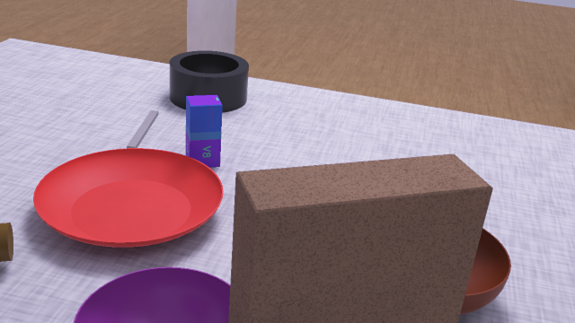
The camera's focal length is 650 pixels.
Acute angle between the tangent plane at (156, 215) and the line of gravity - 90 degrees
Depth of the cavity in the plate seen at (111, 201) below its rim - 21 mm
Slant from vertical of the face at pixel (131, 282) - 11 degrees
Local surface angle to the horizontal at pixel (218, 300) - 64 degrees
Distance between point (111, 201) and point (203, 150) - 113 mm
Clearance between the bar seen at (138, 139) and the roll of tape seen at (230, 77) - 34 mm
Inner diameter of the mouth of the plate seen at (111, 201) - 165 mm
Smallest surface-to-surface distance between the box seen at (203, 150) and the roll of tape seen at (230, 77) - 115 mm
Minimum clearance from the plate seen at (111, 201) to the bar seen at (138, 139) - 41 mm
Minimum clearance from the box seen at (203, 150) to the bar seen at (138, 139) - 56 mm
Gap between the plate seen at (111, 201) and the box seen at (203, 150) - 13 mm
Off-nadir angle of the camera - 62 degrees
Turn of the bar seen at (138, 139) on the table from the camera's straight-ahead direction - 2 degrees
